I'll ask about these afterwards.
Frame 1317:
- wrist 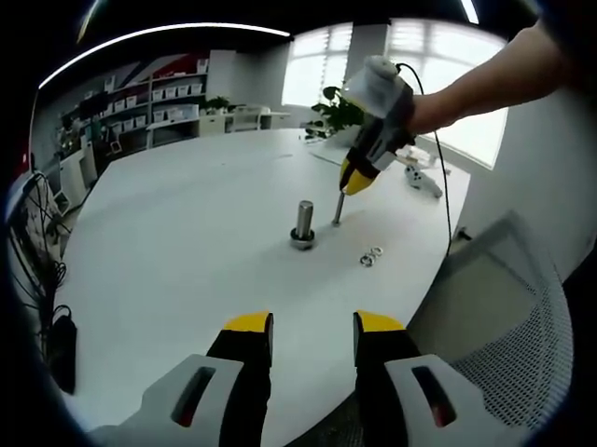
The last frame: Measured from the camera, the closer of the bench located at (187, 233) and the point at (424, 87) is the bench located at (187, 233).
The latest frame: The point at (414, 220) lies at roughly 406 mm from the camera.
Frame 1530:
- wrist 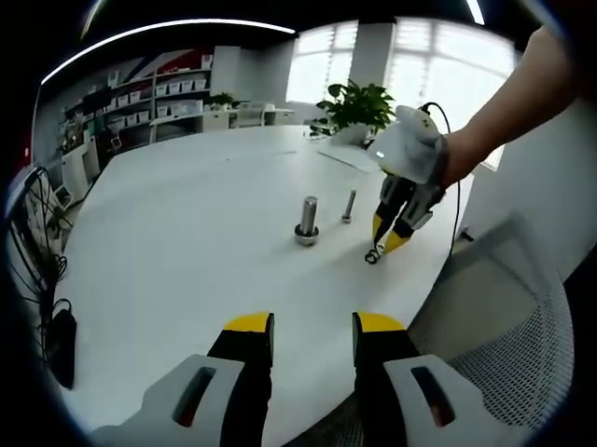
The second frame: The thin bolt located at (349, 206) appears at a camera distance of 333 mm.
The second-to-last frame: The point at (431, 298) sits 235 mm from the camera.
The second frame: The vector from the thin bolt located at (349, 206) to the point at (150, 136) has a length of 3320 mm.
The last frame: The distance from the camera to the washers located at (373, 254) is 284 mm.
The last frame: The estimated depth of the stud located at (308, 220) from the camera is 264 mm.
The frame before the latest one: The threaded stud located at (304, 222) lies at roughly 264 mm from the camera.
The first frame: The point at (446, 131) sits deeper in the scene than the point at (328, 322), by 1779 mm.
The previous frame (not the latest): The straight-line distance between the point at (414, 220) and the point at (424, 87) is 2643 mm.
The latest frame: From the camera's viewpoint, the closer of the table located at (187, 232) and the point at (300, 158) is the table located at (187, 232).
